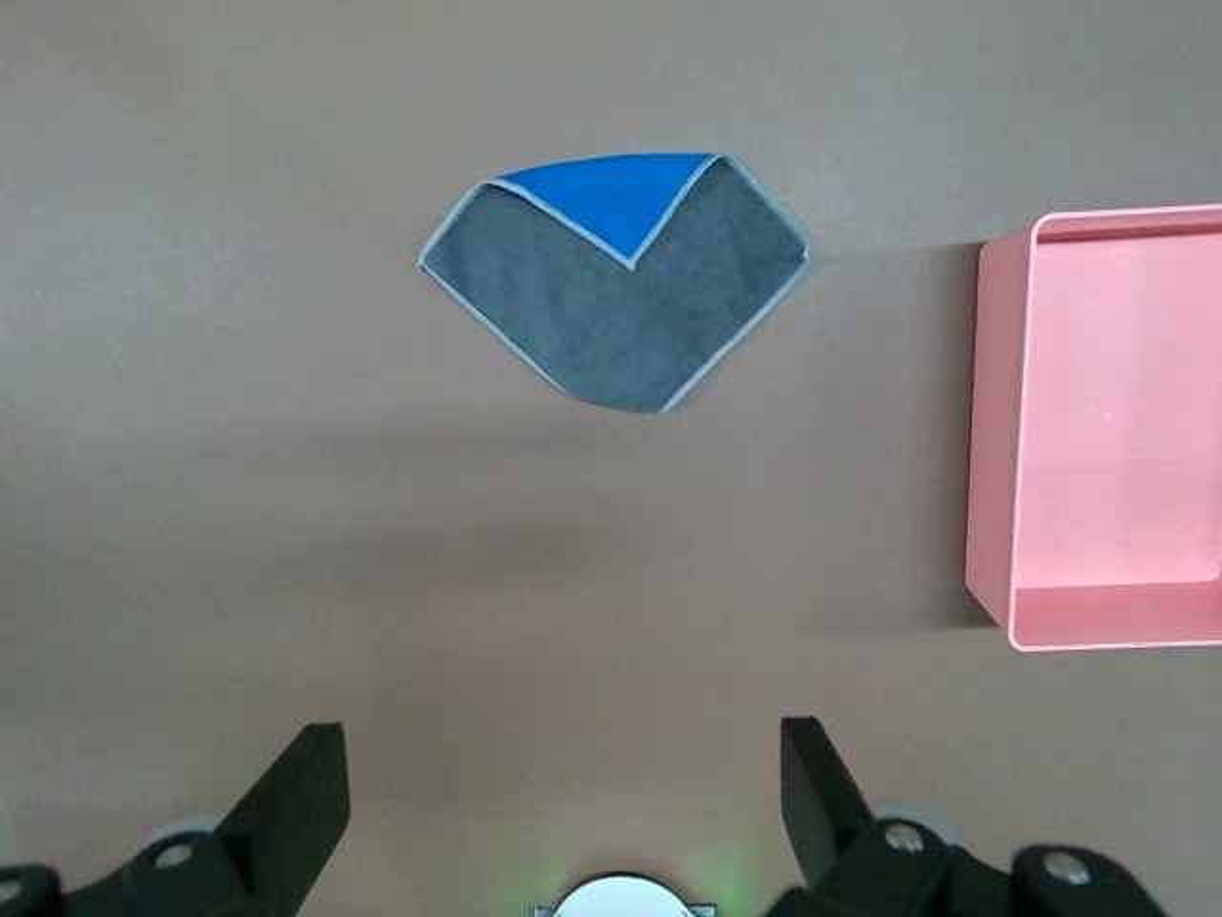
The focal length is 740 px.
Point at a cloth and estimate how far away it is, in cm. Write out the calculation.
Pixel: (621, 272)
Endpoints: (520, 357), (709, 155)
Span in pixels = sqrt((709 - 520)^2 + (357 - 155)^2) = 277 px
Actual span ≈ 22.4 cm
Distance = focal length * actual span / span in pixels = 740 * 22.4 / 277 = 59.8 cm
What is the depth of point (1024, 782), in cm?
69.0
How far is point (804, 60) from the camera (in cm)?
57.3
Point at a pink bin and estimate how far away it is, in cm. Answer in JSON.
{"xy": [1096, 411], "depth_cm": 61.8}
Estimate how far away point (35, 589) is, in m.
0.691
